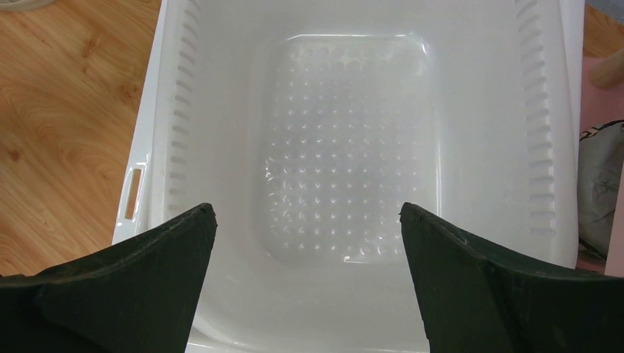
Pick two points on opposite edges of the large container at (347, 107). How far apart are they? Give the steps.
Actual size ~ 29.8 cm
Edge pixels: (151, 176), (574, 176)
Apparent size = 574 - 151 = 423 px
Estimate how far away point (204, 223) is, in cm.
13.4
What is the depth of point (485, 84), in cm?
29.4
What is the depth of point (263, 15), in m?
0.346
